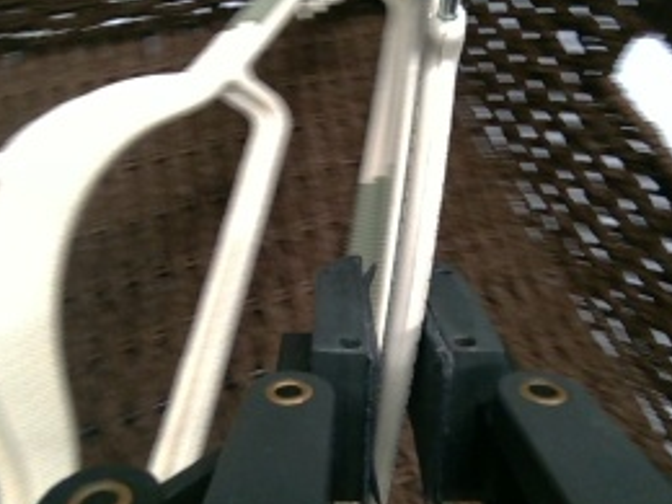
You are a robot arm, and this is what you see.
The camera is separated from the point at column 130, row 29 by 268 millimetres.
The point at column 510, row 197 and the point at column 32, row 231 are 194 millimetres apart.
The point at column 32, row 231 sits 144 millimetres from the camera.
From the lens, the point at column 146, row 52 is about 267 millimetres away.
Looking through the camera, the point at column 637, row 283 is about 207 millimetres away.
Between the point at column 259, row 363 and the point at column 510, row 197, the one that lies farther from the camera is the point at column 510, row 197.
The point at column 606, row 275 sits 219 millimetres from the camera.
